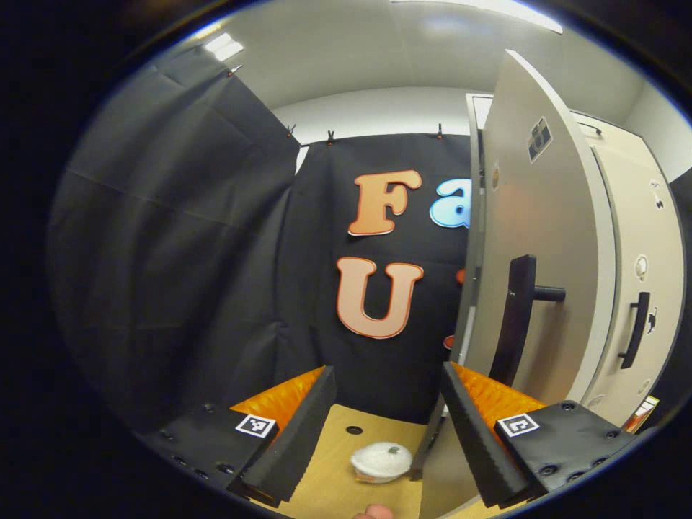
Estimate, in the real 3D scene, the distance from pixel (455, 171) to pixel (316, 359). 1.04 m
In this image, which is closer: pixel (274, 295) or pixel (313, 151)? Pixel (274, 295), I think.
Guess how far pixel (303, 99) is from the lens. It's 2.37 m away.
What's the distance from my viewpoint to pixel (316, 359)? Depth: 0.89 m.
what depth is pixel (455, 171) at 0.77 m or so.
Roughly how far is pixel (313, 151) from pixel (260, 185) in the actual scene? It's about 0.42 m.
